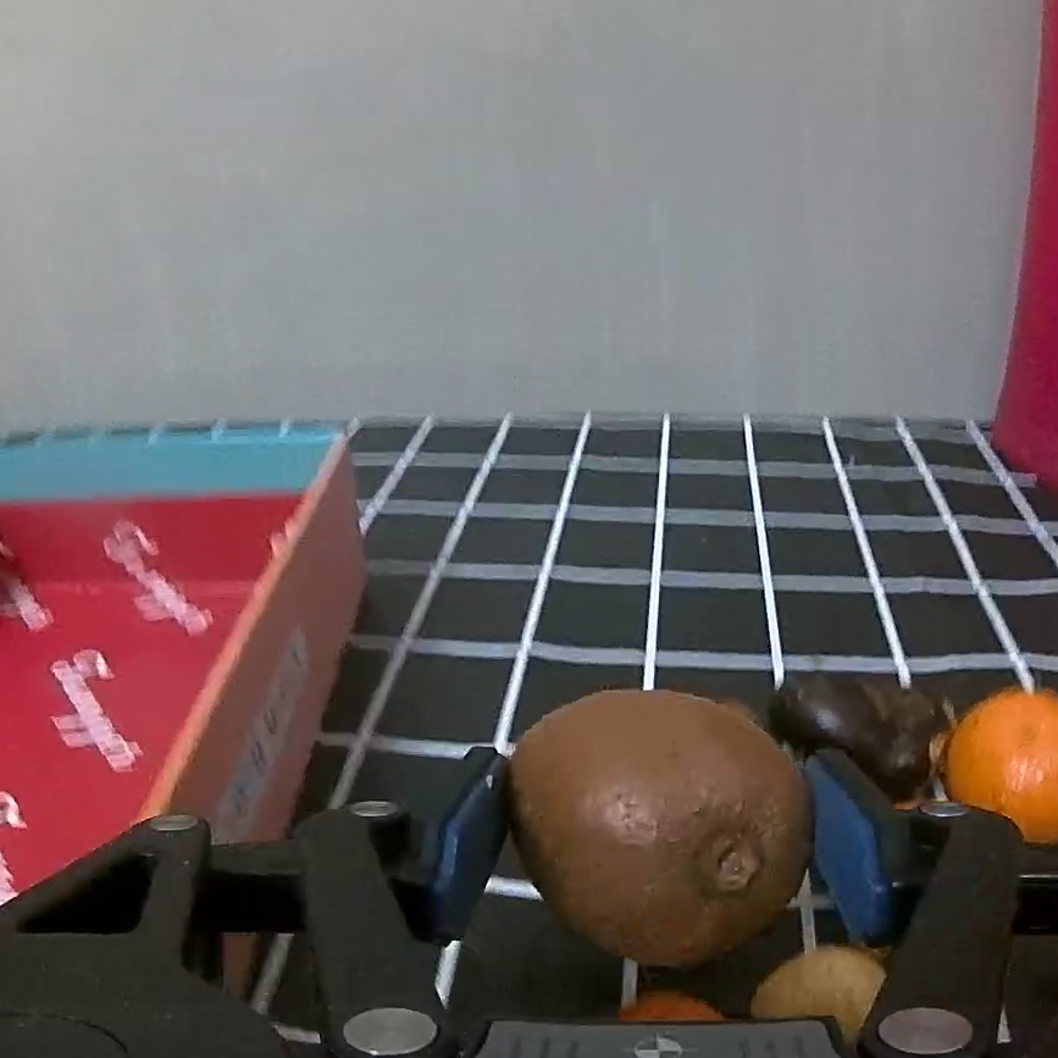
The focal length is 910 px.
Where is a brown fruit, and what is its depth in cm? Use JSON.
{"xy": [655, 810], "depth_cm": 12.3}
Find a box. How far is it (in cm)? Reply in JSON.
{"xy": [72, 640], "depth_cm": 26.4}
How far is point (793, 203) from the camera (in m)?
0.426
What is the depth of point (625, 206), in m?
0.430
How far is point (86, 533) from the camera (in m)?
0.284
